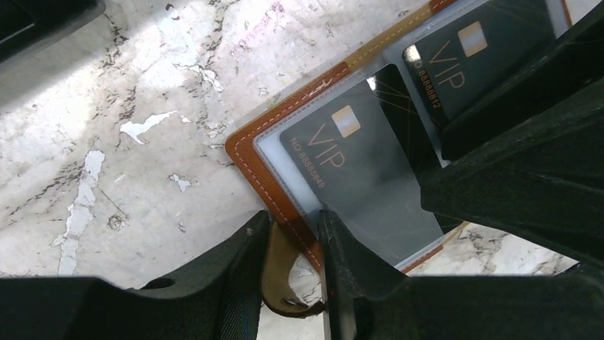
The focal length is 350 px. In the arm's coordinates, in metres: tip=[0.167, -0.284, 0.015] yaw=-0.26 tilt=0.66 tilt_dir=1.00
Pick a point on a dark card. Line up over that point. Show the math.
Dark card: pixel (466, 57)
Going straight down, the gripper lands at: (293, 217)
Gap right in the image ≈ 0.069 m
Gap up in the image ≈ 0.066 m
Image right, in the arm's axes = (cos(yaw), sin(yaw)) = (cos(-0.26), sin(-0.26)) = (0.966, -0.257)
Image up, in the arm's axes = (-sin(yaw), cos(yaw)) = (0.257, 0.966)
Move = gap right · image right + gap up · image up = 0.069 · (0.966, -0.257) + 0.066 · (0.257, 0.966) = (0.084, 0.046) m
Goal = tip + move = (0.167, -0.284) + (0.084, 0.046) = (0.251, -0.238) m
Length of the move = √(0.084² + 0.046²) = 0.096 m
Lined up before moving (within 0.02 m)? 0.096 ≥ 0.02, so no
